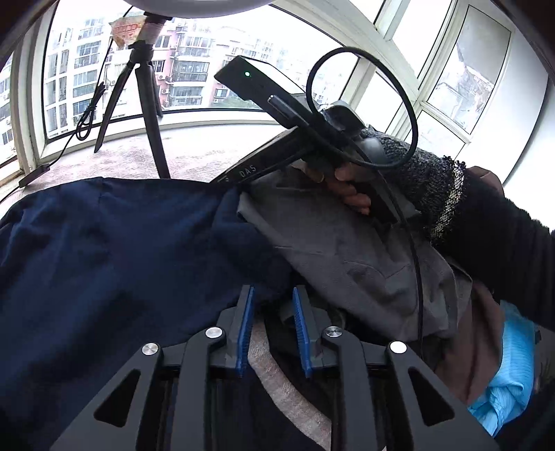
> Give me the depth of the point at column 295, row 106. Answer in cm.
13.8 centimetres
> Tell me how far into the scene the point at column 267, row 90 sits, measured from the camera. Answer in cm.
14.0 centimetres
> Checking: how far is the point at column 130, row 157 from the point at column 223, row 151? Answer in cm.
16.2 centimetres
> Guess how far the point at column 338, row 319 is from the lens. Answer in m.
0.147 metres
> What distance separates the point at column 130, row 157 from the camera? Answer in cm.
26.8 centimetres
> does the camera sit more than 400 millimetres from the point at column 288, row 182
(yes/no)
no
